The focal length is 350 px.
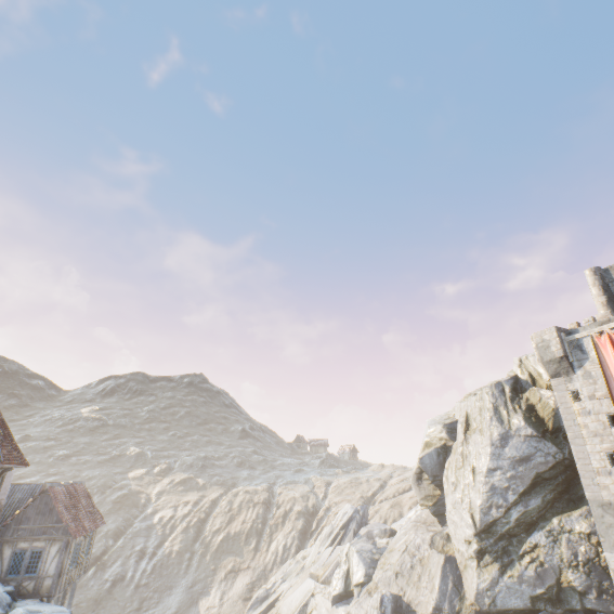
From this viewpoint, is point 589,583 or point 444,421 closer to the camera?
point 589,583

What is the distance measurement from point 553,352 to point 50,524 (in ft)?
109

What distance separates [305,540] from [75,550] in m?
34.6

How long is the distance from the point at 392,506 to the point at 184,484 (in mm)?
39432

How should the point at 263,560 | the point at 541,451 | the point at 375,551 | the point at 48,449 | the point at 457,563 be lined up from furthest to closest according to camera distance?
the point at 48,449 > the point at 263,560 > the point at 375,551 > the point at 457,563 > the point at 541,451

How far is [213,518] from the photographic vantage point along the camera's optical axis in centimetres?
5487

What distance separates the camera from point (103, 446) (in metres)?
80.8

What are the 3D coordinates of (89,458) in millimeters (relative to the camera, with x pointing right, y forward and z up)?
(-45369, 73300, -31715)

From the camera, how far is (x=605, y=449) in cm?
1797

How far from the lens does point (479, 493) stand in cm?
2349

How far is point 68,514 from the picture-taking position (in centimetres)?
2348

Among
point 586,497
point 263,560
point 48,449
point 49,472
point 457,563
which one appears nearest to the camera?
point 586,497

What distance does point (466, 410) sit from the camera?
30.1m

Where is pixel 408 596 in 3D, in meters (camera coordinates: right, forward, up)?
(7.86, 26.70, -22.26)

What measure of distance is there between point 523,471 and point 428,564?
39.4 ft

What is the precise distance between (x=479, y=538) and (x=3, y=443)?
92.6 feet

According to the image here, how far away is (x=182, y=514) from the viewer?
2192 inches

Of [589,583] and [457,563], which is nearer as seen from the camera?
[589,583]

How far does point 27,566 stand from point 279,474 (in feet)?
205

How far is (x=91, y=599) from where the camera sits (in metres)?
38.7

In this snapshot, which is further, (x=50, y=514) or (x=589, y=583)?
(x=50, y=514)

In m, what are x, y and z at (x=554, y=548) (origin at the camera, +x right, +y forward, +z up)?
(14.42, 20.01, -14.04)

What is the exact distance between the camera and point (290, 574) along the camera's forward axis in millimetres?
40975
